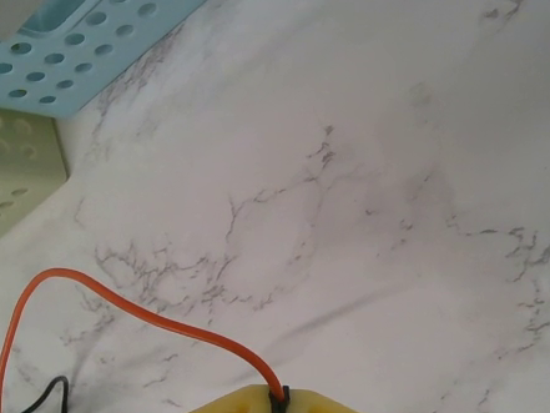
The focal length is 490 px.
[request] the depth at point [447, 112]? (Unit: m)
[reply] About 0.167 m from the camera.
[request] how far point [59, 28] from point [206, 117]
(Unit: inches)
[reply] Best guess: 2.7 in.
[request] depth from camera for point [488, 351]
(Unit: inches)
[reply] Looks like 6.2 in.
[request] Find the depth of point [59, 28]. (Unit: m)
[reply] Close to 0.196 m.
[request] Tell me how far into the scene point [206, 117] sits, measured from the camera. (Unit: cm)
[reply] Maybe 22.3 cm.
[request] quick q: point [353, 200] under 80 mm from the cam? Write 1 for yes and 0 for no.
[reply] 0
